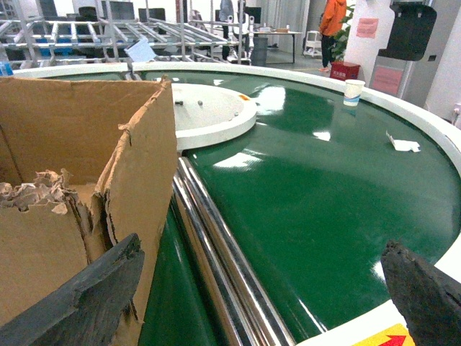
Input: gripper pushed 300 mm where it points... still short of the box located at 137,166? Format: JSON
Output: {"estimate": false}
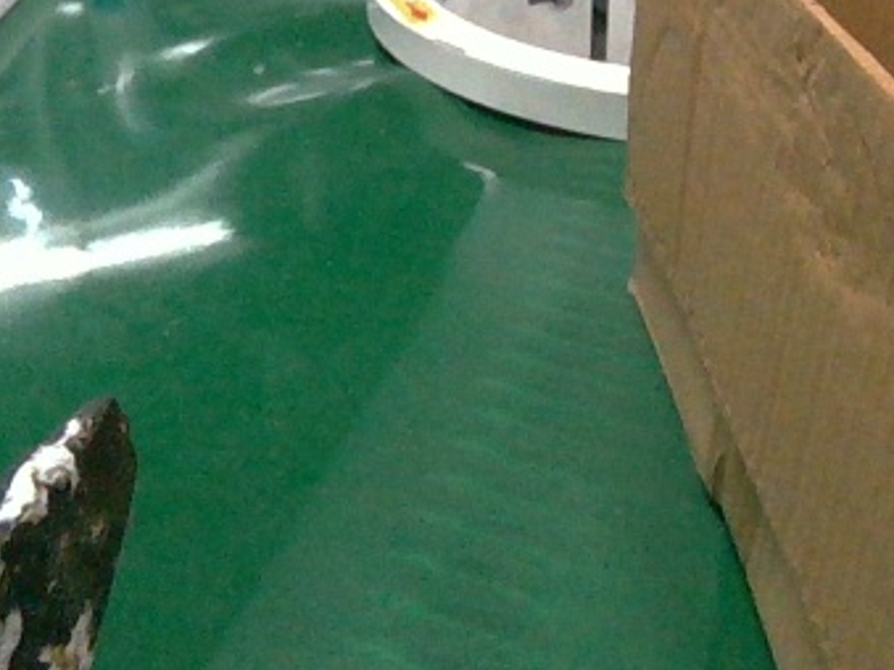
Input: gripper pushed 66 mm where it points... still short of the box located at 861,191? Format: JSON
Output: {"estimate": true}
